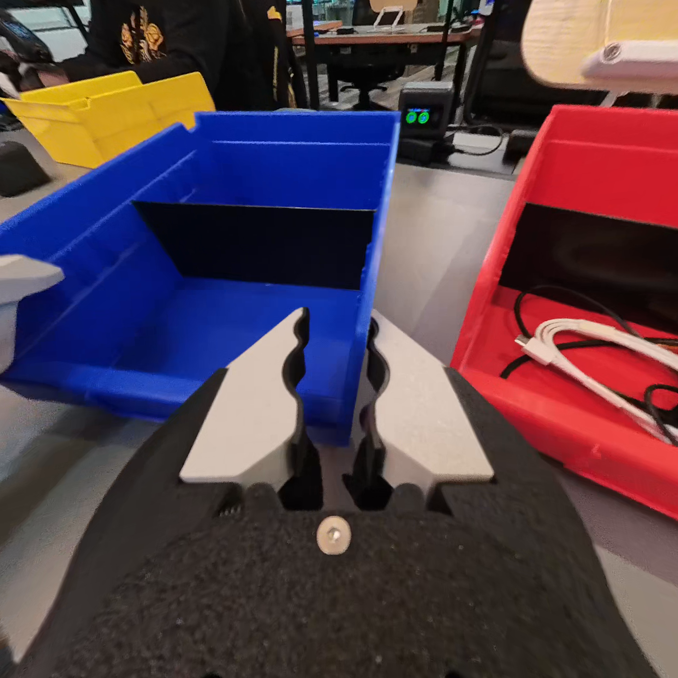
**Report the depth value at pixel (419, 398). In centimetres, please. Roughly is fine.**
Estimated at 8 cm.

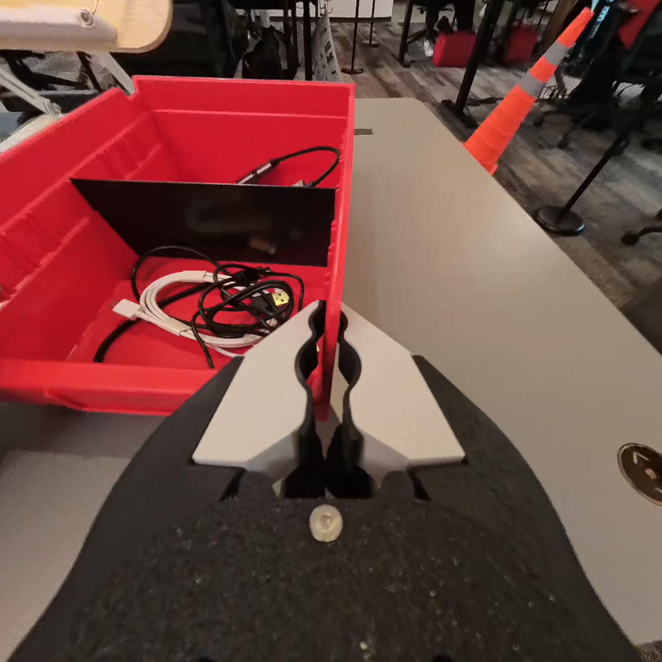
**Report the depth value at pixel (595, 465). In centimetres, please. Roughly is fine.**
Estimated at 17 cm.

